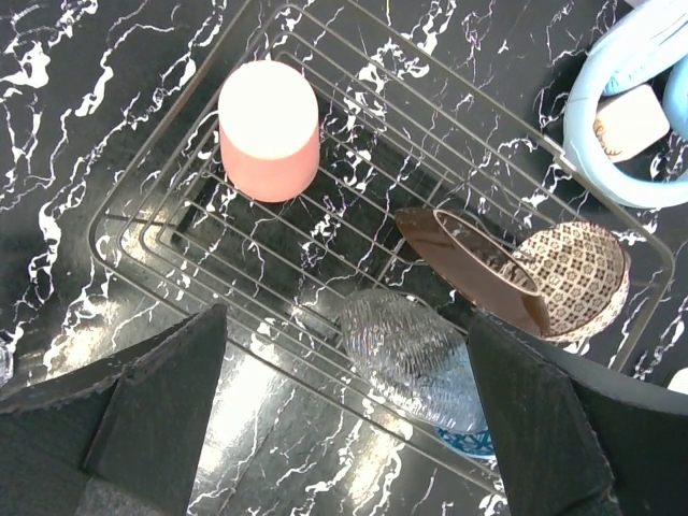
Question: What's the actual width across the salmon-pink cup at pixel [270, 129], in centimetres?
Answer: Roughly 6.2 centimetres.

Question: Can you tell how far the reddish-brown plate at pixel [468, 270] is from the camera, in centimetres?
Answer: Roughly 29.8 centimetres.

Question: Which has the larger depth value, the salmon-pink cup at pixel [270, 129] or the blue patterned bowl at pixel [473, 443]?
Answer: The blue patterned bowl.

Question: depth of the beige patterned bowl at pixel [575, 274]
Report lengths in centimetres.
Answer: Roughly 40.5 centimetres.

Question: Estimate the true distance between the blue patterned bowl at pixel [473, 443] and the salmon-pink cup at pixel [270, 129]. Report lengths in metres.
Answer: Roughly 0.281 metres.

